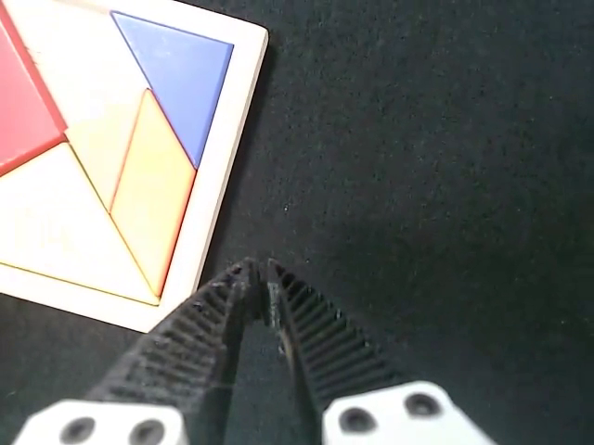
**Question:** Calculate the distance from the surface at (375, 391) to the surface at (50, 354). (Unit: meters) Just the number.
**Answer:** 0.136

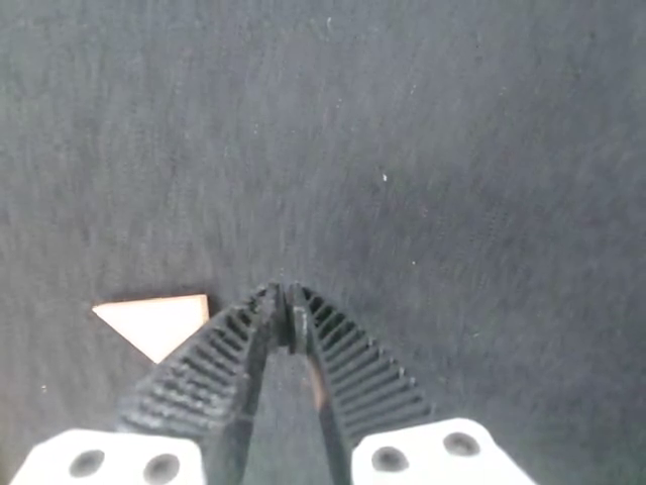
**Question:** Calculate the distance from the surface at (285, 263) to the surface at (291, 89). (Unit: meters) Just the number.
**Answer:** 0.056

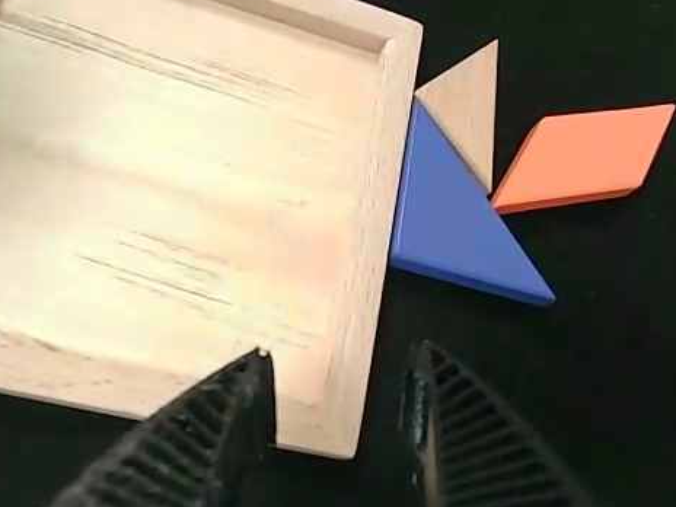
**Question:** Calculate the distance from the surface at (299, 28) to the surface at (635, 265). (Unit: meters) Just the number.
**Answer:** 0.117

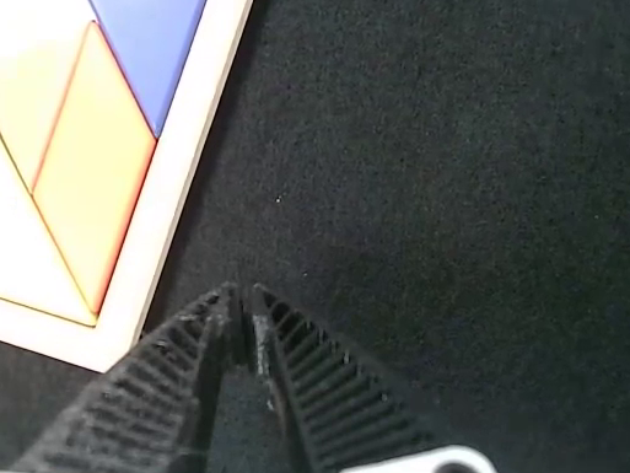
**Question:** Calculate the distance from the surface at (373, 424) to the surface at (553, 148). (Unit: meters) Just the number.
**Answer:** 0.106

